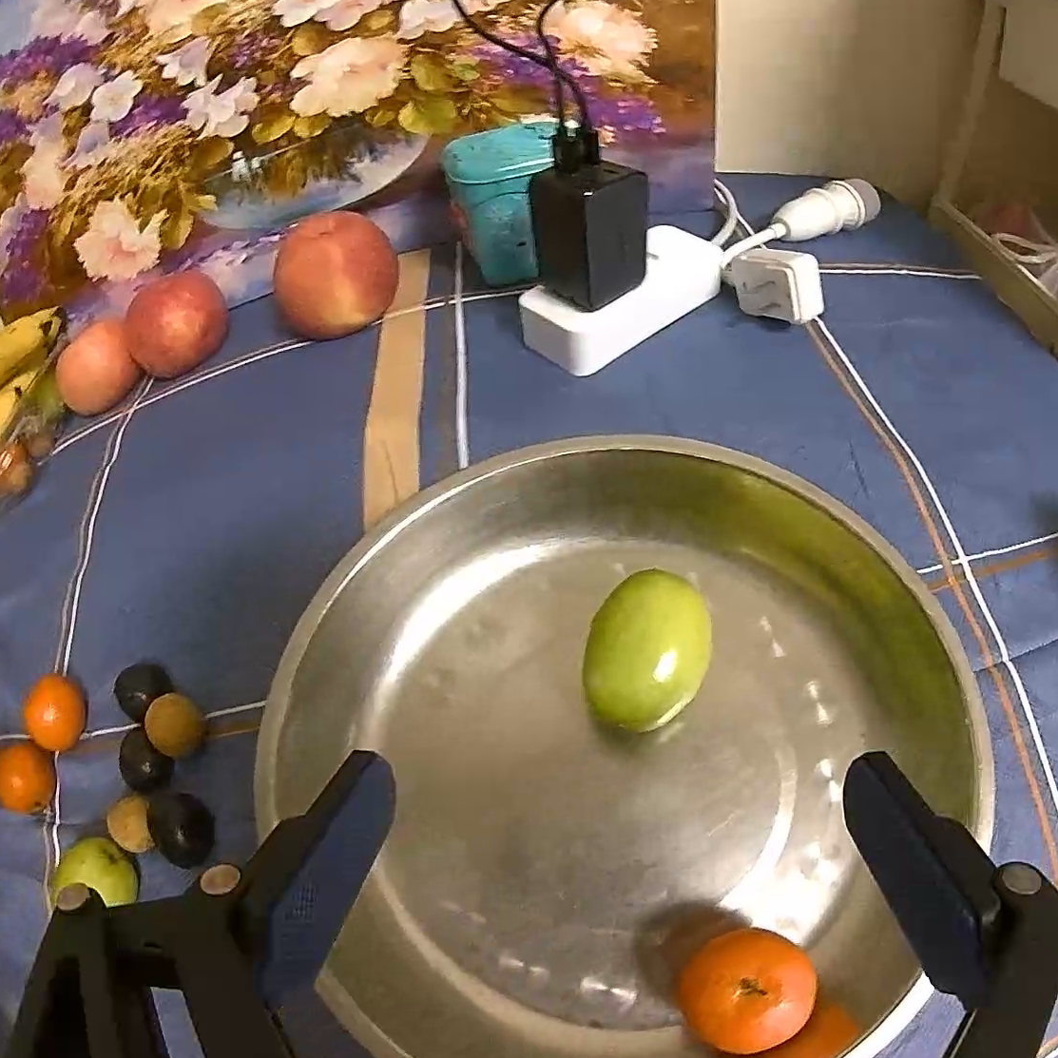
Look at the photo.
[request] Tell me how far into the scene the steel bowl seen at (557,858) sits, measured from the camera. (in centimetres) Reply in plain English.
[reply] Along the camera's viewing axis, the steel bowl seen at (557,858) is 17.6 centimetres out.
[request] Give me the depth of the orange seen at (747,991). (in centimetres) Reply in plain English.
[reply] The depth of the orange seen at (747,991) is 12.7 centimetres.
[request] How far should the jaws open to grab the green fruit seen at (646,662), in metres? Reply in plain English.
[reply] In reality, the green fruit seen at (646,662) is 0.038 metres wide.
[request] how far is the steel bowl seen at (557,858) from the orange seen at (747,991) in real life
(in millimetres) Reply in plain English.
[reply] Measured in 3D, the distance from the orange seen at (747,991) to the steel bowl seen at (557,858) is 75 millimetres.
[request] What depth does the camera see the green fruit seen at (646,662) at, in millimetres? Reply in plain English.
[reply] Looking through the camera, the green fruit seen at (646,662) is about 169 millimetres away.
